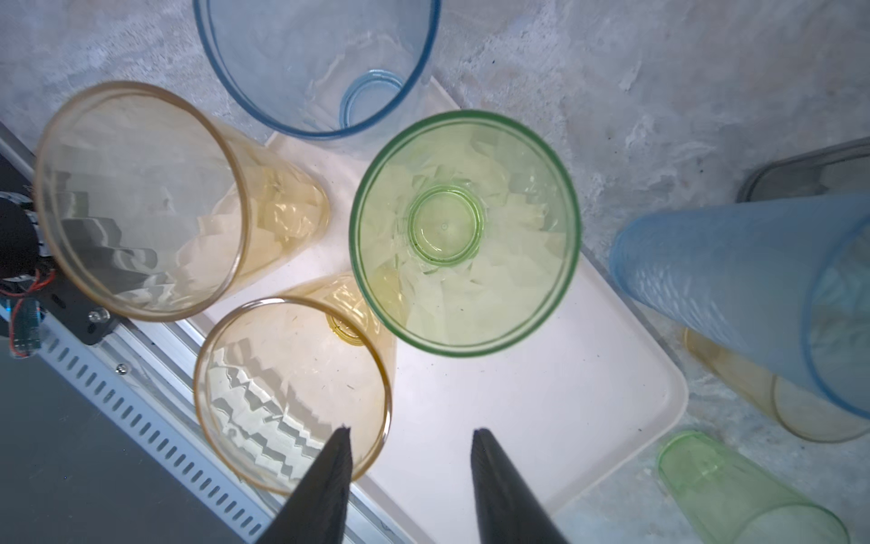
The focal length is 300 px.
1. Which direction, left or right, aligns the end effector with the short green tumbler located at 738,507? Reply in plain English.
The side of the gripper that the short green tumbler located at 738,507 is on is the right.
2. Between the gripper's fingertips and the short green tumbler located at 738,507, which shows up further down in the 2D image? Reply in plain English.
The short green tumbler located at 738,507 is further down in the 2D image.
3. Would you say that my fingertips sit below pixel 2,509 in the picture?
No.
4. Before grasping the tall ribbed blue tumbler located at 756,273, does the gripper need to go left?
No.
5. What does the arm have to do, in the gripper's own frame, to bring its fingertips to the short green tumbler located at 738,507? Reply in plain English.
Measured from the fingertips in the gripper frame, the short green tumbler located at 738,507 lies 8.3 inches right, 5.1 inches down and 2.2 inches forward.
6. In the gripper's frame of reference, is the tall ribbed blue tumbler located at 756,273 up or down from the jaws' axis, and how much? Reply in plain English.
From the hand camera's perspective, the tall ribbed blue tumbler located at 756,273 is offset from the gripper centerline by 1.2 inches up.
